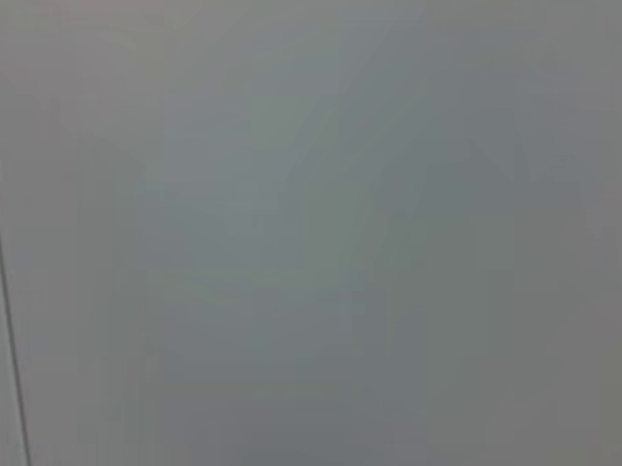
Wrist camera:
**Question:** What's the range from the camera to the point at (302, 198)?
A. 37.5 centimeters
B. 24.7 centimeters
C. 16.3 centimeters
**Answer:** A.

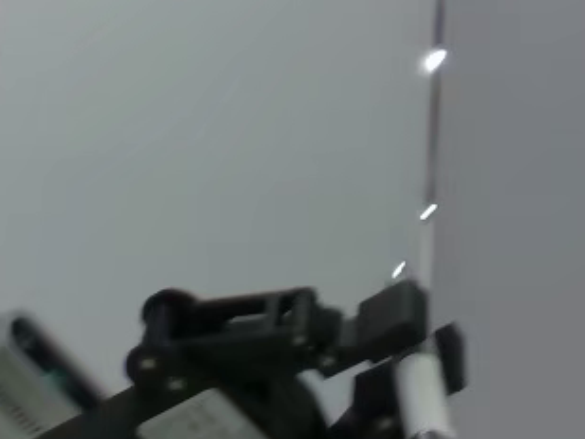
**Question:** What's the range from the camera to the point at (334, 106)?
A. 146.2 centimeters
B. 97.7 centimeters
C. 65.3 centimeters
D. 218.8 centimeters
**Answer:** B.

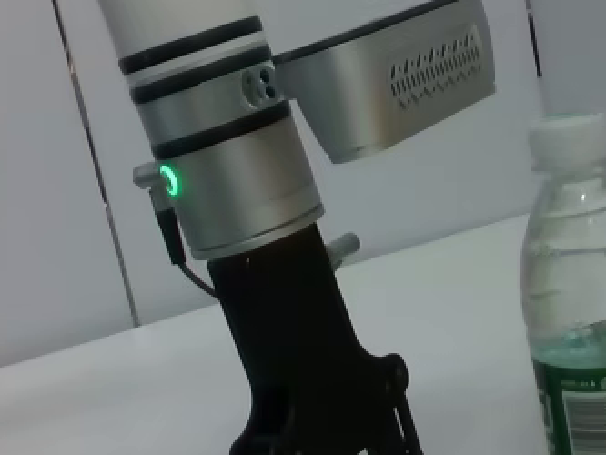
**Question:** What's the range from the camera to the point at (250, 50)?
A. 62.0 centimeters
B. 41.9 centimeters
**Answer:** B.

